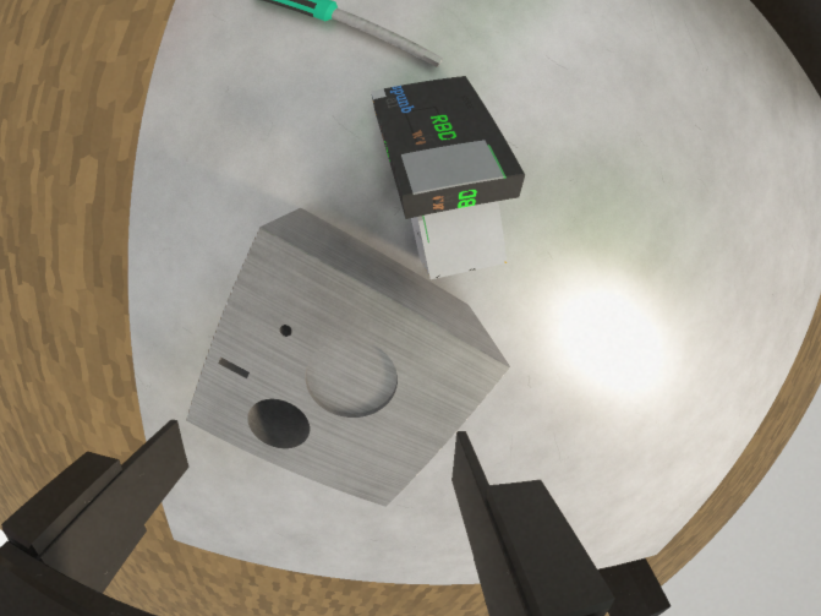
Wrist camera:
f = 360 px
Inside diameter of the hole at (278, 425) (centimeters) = 3.1
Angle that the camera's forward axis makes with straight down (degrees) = 22
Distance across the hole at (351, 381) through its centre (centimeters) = 4.0
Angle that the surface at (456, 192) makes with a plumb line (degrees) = 44
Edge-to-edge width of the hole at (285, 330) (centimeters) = 0.5
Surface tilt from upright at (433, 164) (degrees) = 47
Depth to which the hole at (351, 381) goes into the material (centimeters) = 0.3
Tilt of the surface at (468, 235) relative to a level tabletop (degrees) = 0
